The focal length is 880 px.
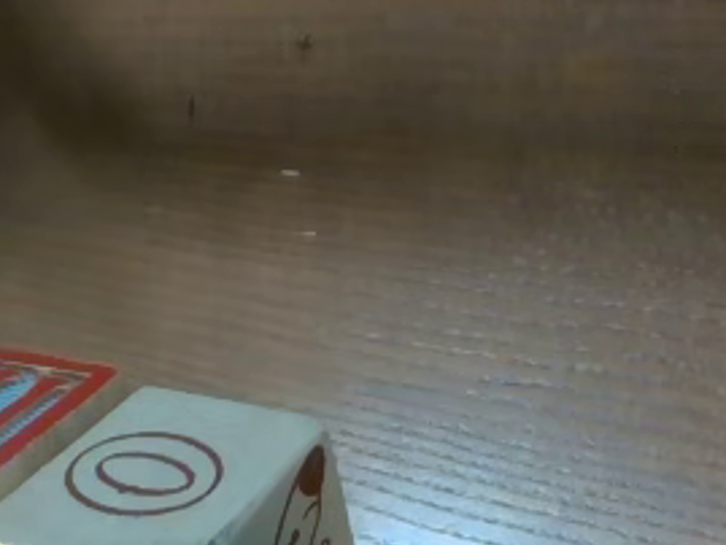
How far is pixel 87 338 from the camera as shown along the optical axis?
261mm

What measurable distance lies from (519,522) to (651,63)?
11.4 centimetres

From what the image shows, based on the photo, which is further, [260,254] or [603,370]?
[260,254]

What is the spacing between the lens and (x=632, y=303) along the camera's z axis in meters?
0.209

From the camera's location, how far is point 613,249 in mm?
211

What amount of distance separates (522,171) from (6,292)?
16.4 centimetres

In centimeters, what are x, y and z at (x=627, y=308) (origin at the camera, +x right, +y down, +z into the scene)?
(6.2, 0.9, 20.9)

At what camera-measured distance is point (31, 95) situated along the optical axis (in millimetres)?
273

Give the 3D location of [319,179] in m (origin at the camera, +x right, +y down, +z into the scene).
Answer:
(-0.012, -0.025, 0.238)

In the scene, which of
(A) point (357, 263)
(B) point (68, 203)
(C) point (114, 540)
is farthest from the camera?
(B) point (68, 203)

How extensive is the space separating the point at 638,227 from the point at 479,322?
0.143 feet

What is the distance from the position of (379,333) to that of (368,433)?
26 millimetres

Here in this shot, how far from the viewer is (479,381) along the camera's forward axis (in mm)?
220

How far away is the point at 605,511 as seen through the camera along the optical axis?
20.8cm

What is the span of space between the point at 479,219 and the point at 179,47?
0.338 ft

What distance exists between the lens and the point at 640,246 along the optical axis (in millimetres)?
209

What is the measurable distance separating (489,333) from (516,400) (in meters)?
0.018

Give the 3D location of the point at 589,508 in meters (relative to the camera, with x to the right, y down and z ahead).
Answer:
(0.054, 0.056, 0.209)

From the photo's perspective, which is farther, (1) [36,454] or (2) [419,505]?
(2) [419,505]

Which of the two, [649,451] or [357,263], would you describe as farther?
[357,263]

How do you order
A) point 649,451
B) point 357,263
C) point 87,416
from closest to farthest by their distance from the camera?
point 87,416 → point 649,451 → point 357,263

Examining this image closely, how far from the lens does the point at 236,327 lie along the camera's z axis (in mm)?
243

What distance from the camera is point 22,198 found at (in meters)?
0.272
